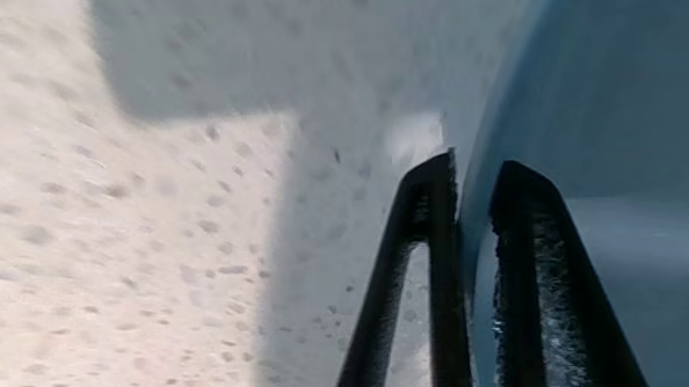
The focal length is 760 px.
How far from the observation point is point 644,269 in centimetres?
16.7

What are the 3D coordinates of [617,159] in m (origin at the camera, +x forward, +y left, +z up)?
(0.152, -0.056, 0.007)

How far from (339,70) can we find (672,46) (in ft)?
0.206

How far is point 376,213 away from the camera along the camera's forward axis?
16.0 centimetres

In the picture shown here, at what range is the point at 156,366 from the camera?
0.577 feet

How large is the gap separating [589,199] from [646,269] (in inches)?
1.04

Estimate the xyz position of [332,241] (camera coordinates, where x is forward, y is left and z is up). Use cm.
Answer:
(16.3, 0.2, -1.0)

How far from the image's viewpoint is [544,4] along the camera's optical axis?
0.134 m

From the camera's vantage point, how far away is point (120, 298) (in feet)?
0.539

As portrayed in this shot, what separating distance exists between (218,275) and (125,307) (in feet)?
0.070

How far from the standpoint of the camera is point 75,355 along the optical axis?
0.560ft

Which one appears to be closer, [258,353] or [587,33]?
[587,33]

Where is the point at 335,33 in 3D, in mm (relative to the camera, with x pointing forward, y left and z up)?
(139, 1, 29)

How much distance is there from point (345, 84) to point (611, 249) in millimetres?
70

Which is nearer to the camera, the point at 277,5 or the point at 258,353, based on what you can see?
the point at 277,5

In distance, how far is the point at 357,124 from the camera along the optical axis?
0.150m

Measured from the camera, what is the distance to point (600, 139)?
149 millimetres

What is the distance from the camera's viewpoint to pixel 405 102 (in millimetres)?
148

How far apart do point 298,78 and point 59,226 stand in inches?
2.23

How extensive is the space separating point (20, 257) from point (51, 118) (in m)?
0.032
